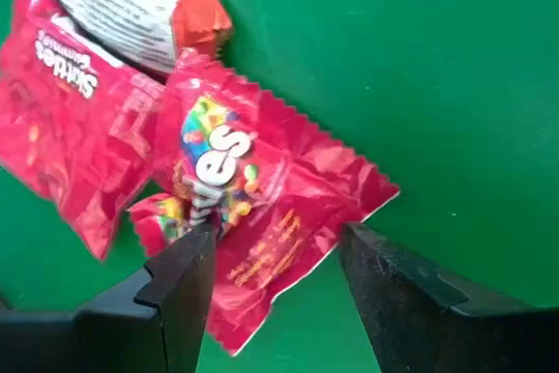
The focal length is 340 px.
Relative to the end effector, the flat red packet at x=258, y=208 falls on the left.
